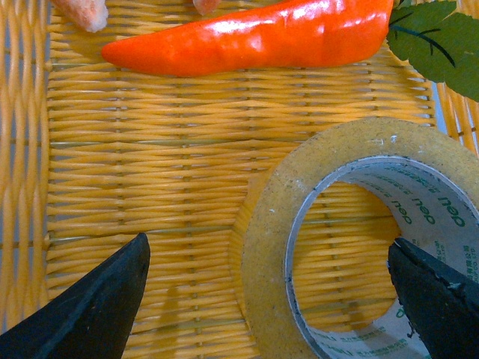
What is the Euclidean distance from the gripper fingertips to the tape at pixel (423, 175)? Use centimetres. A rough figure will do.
7 cm

